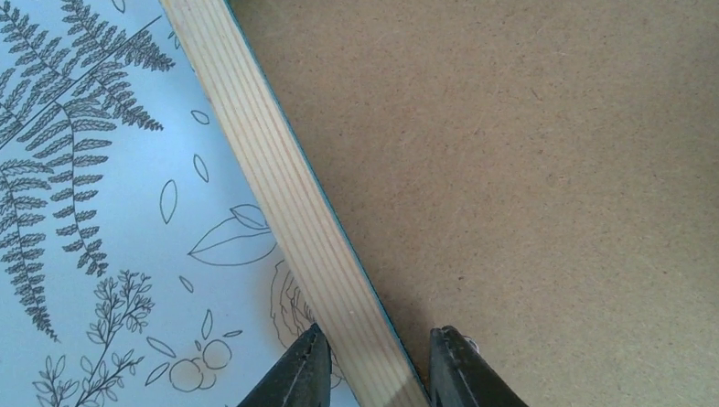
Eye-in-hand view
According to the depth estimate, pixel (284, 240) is 3.6 in from the camera.
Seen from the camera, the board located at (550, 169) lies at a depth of 4.2 in.
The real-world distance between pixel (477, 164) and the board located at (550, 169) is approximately 0.8 in.
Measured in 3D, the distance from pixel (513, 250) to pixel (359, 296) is 1.8 in.
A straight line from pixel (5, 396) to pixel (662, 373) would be 7.2 in long.
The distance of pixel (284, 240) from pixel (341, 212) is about 0.8 in.
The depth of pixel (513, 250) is 4.2 in.
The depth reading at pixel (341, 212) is 4.3 in.
